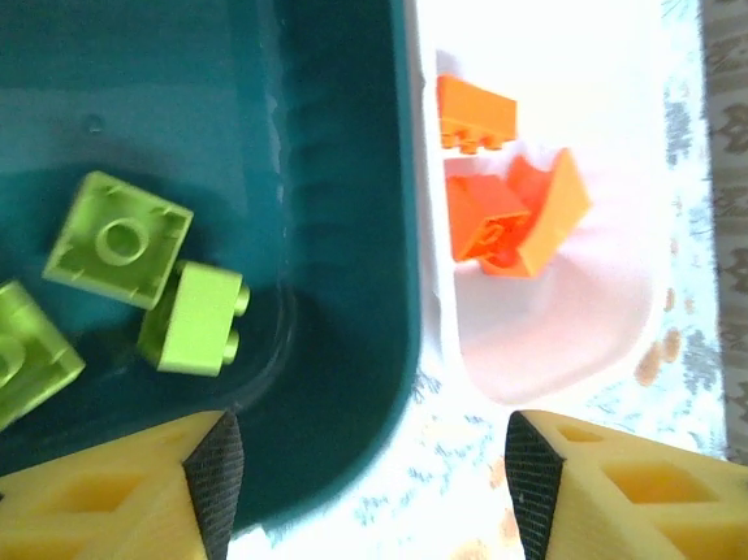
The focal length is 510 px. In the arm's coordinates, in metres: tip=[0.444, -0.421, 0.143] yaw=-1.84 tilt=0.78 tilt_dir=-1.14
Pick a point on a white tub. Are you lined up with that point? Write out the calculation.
White tub: at (554, 339)
Spot straight below the gripper: (214, 363)
Gap right in the picture: about 0.184 m
Gap up in the picture: about -0.012 m (measured parallel to the ground, though from here the point appears above the landing spot)
Picture right, in the arm's axes = (cos(yaw), sin(yaw)) = (cos(-1.84), sin(-1.84)) = (-0.266, -0.964)
Picture up, in the arm's axes = (-sin(yaw), cos(yaw)) = (0.964, -0.266)
Move = gap right * picture right + gap up * picture up = 0.184 * (-0.266, -0.964) + (-0.012) * (0.964, -0.266) = (-0.061, -0.174) m
Goal = tip + move = (0.444, -0.421) + (-0.061, -0.174) = (0.383, -0.595) m
Length of the move = sqrt((-0.061)^2 + (-0.174)^2) = 0.184 m
Lined up (within 0.02 m)? 0.184 >= 0.02, so no
